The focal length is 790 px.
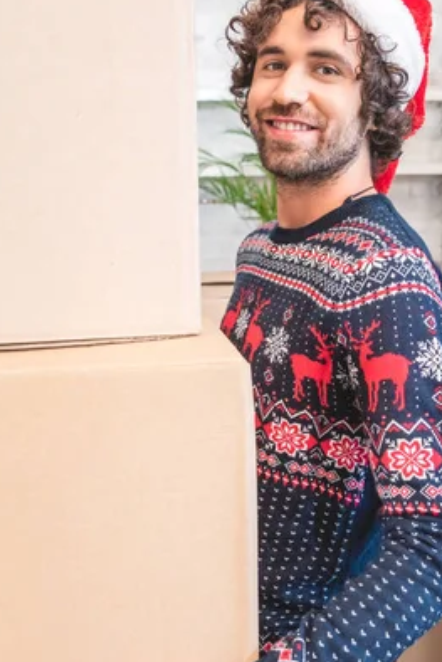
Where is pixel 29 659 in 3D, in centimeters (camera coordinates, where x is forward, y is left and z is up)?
(59, 15, -25)

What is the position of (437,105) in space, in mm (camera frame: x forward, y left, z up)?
(2637, -713, 744)

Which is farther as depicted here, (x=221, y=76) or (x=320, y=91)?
(x=221, y=76)

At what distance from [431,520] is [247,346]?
0.30m

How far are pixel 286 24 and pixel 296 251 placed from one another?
0.28m

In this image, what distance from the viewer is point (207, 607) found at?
0.62 m

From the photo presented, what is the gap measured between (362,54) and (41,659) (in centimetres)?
74

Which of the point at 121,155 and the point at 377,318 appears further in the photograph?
the point at 377,318

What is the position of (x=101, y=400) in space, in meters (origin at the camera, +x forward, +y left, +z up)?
(0.57, 0.09, -0.05)

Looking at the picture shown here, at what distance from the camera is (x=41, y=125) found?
0.56 m

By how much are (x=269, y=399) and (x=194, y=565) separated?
263 mm

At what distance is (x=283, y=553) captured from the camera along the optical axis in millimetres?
855

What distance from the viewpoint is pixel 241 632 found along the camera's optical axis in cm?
63

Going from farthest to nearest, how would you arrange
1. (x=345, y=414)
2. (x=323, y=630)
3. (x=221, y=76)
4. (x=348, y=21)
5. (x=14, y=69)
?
(x=221, y=76) > (x=348, y=21) > (x=345, y=414) > (x=323, y=630) > (x=14, y=69)

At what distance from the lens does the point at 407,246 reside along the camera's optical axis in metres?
0.79

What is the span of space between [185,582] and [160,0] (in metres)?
0.43

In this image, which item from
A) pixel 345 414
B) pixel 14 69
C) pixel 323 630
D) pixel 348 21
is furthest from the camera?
pixel 348 21

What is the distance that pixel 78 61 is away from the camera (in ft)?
1.83

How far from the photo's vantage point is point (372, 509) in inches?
33.0

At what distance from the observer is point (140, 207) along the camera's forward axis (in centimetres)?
59

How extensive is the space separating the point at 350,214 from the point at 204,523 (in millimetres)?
425

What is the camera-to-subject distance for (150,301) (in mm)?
612
